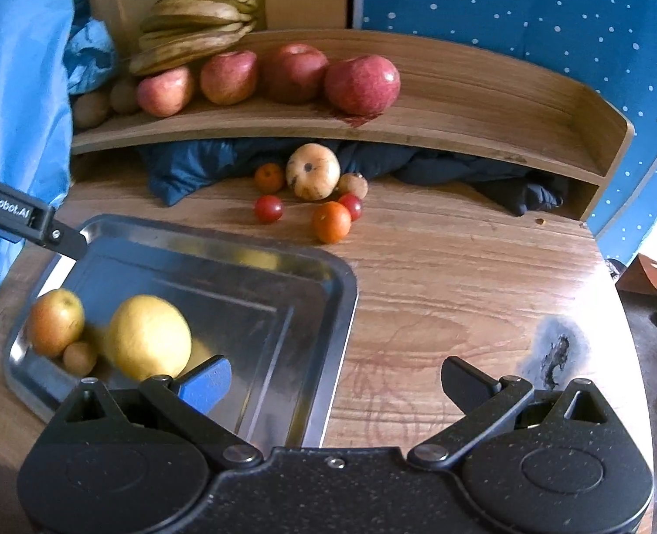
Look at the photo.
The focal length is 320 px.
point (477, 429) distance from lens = 2.4 inches.
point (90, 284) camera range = 9.6 inches.
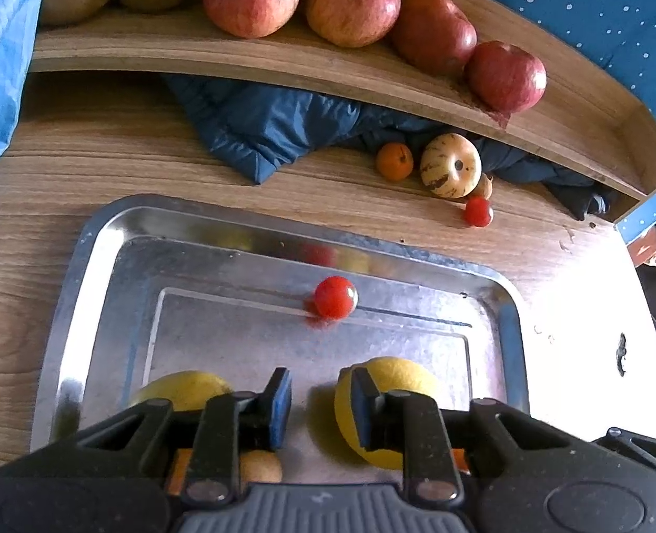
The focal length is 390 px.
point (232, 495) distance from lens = 2.2 inches.
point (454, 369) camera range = 9.5 inches.
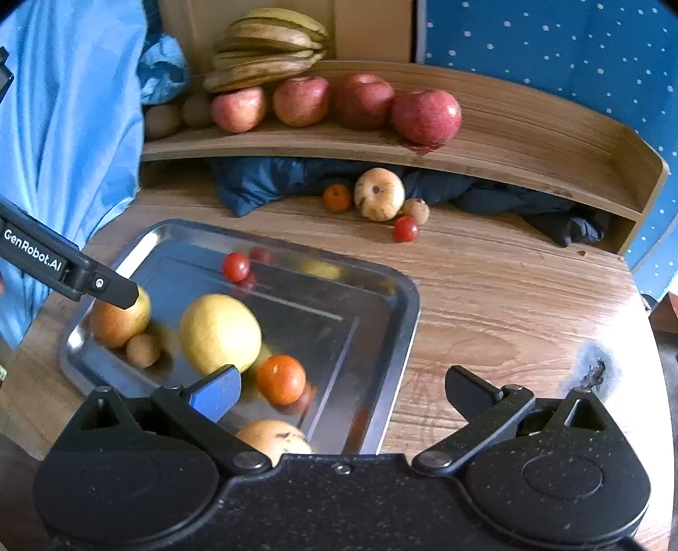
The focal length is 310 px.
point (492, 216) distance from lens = 12.3 inches.
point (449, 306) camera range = 9.6 inches.
